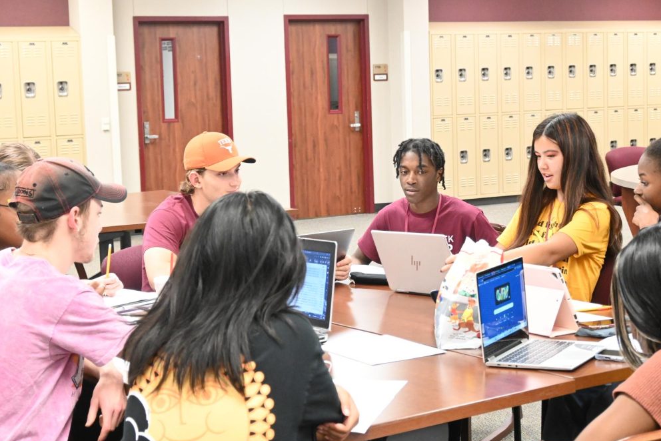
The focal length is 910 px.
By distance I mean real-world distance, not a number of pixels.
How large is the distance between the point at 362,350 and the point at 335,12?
768 cm

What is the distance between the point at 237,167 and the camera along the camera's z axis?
3.56 meters

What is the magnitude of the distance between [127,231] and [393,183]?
5.43m

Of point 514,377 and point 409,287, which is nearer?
point 514,377

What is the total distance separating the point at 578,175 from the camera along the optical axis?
3.33 metres

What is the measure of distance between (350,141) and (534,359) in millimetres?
7908

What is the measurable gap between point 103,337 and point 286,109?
25.6 feet

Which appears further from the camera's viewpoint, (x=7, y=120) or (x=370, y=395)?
(x=7, y=120)

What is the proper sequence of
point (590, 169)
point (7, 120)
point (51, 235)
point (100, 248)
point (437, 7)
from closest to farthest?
point (51, 235)
point (590, 169)
point (100, 248)
point (7, 120)
point (437, 7)

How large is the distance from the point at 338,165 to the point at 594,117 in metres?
3.45

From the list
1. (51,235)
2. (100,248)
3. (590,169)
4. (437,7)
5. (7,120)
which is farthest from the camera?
(437,7)

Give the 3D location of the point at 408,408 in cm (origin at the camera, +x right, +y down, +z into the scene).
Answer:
(18, 43, 206)

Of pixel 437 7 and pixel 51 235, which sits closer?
pixel 51 235

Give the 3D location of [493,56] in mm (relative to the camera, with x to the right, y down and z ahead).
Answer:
(1899, -1910, 10537)

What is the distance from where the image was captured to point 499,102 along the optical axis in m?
10.7

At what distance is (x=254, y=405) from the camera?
1.66 meters

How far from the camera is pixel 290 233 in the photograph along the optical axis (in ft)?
5.86

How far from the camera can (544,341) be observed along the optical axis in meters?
2.55

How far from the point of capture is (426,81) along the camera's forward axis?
10.0 meters

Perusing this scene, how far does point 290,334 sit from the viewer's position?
172 cm

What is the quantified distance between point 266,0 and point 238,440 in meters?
8.26

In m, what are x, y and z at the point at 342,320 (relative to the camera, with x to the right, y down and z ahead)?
(0.04, 0.33, 3.01)

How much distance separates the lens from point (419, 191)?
152 inches
